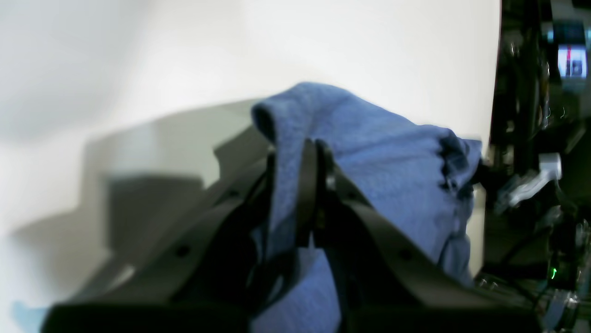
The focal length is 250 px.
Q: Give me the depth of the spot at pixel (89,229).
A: 4.6 in
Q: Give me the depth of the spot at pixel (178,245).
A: 2.6 in
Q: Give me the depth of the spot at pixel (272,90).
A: 7.0 in
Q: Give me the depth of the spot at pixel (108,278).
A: 4.8 in
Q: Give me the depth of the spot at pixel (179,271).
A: 2.3 in
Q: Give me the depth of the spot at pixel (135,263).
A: 5.1 in
